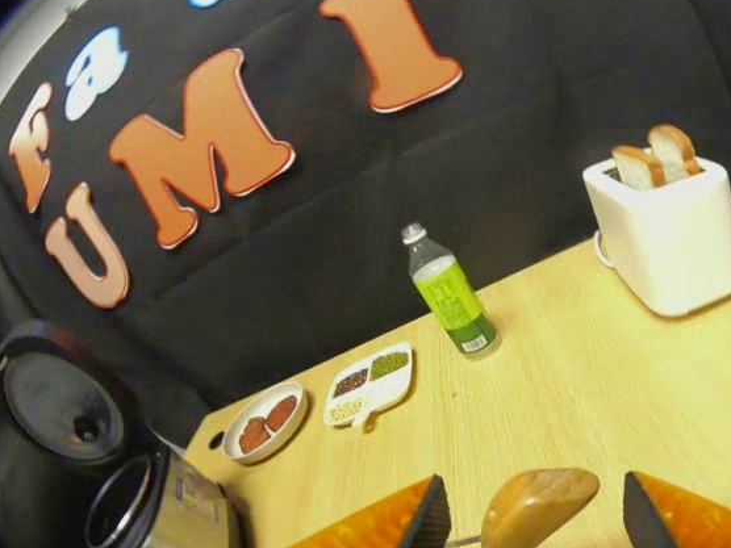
Q: Is it the case that the divided dish at pixel column 368, row 387 is closer to the camera than the white toaster at pixel column 668, row 221?
[1] Yes
[2] No
A: 2
Q: Depth estimate for the green bottle at pixel column 451, row 293, please.
[1] 84.9 cm
[2] 15.2 cm
[3] 27.0 cm
[4] 47.9 cm
A: 4
Q: camera to the point at column 413, row 13 distance pls
[1] 57.1 cm
[2] 92.5 cm
A: 1
